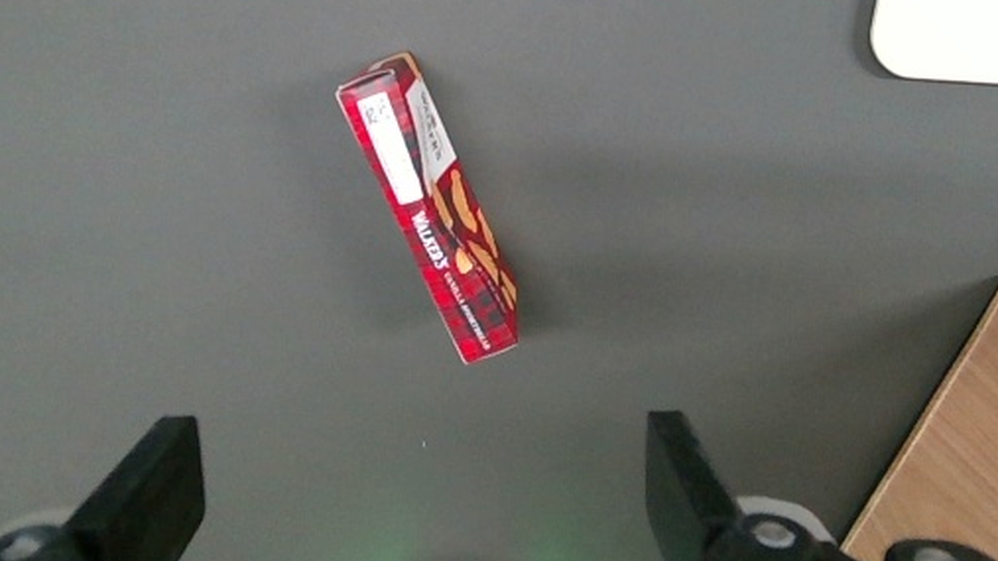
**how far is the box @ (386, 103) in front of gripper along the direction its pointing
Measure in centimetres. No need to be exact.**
34 centimetres

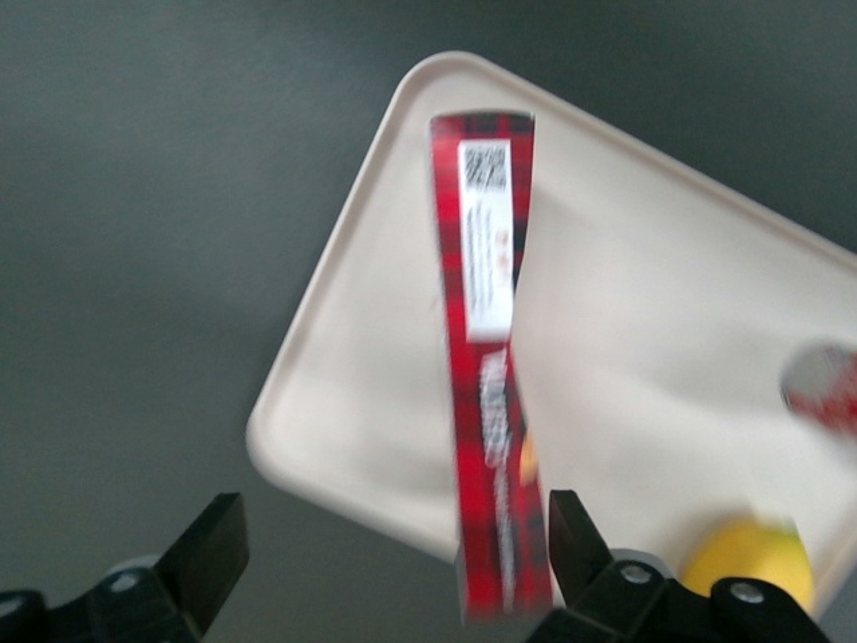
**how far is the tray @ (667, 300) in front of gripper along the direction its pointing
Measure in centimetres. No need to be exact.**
15 centimetres

